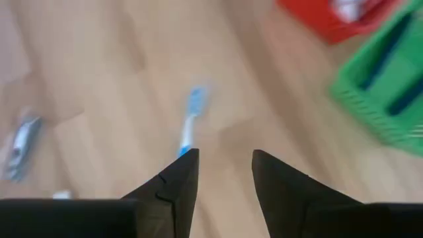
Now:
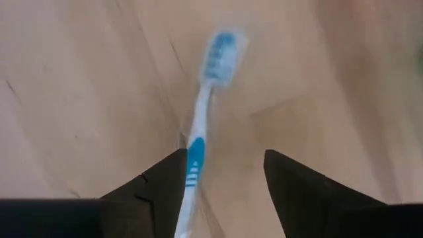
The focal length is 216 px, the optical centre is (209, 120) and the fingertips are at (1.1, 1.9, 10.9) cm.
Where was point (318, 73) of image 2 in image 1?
[257, 103]
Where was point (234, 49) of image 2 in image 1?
[203, 96]
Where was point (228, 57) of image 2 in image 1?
[200, 100]
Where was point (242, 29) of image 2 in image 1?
[206, 84]
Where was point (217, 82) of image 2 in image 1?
[195, 114]
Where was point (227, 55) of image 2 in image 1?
[200, 99]
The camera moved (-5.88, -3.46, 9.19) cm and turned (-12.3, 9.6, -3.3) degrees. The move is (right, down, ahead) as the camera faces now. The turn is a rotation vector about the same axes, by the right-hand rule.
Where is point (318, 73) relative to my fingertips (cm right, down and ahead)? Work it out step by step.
In image 1: (257, 103)
Lens distortion: small
Corrected for the turn = (257, 103) rotated by (12.3, -9.6, 3.3) degrees = (223, 58)
Shift in x = 223 - 318 = -95 px
Pixels from centre = 223 - 209 = 14 px
Depth = (focal length × move right - pixels from centre × move ahead) / shift = (216 × (-5.88) - 14 × 9.19) / (-95) = (-1270.08 - 128.66) / (-95) = -1398.74 / (-95) = 14.7 cm
Right of the camera = (x - centre x) × depth / focal length = (318 - 209) × 14.7 / 216 = 7.4 cm
Down from the camera = (y - centre y) × depth / focal length = (73 - 120) × 14.7 / 216 = -3.2 cm
Offset = (right, down, depth) - fingertips = (7.4, -3.2, 14.7) - (1.1, 1.9, 10.9) = (6.3, -5.1, 3.8) cm
Between the fingers? no
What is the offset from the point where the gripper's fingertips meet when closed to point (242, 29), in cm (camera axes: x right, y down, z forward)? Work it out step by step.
In image 1: (206, 84)
Lens distortion: small
Corrected for the turn = (206, 84) rotated by (12.3, -9.6, 3.3) degrees = (172, 31)
Shift in x = 172 - 242 = -70 px
Pixels from centre = 172 - 209 = -37 px
Depth = (focal length × move right - pixels from centre × move ahead) / shift = (216 × (-5.88) - (-37) × 9.19) / (-70) = (-1270.08 - (-340.03)) / (-70) = -930.05 / (-70) = 13.3 cm
Right of the camera = (x - centre x) × depth / focal length = (242 - 209) × 13.3 / 216 = 2.0 cm
Down from the camera = (y - centre y) × depth / focal length = (29 - 120) × 13.3 / 216 = -5.6 cm
Offset = (right, down, depth) - fingertips = (2.0, -5.6, 13.3) - (1.1, 1.9, 10.9) = (0.9, -7.5, 2.4) cm
Between the fingers? no
